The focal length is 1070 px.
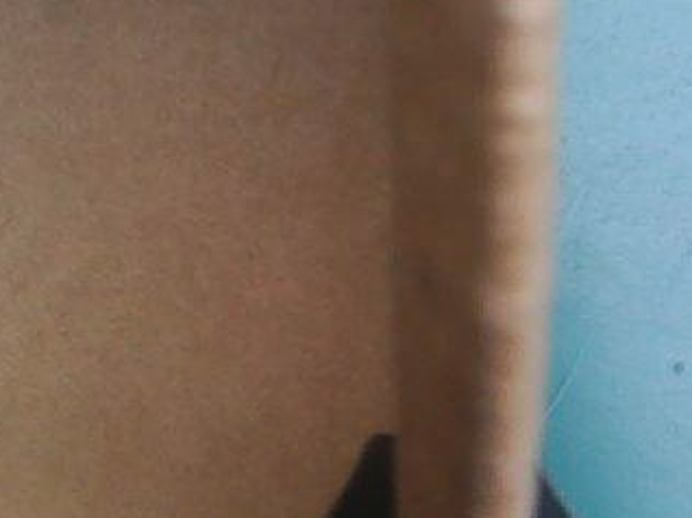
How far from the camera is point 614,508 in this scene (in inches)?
13.51

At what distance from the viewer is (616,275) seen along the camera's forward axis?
0.356m

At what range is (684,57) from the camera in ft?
1.191

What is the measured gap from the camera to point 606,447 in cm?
34.7

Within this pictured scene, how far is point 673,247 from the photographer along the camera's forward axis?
35.3cm

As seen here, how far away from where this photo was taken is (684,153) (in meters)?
0.358

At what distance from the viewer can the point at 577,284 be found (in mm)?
358

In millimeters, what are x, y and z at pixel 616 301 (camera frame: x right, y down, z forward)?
(91, 14, 354)

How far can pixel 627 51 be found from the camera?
0.367 meters

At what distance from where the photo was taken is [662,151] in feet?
1.179
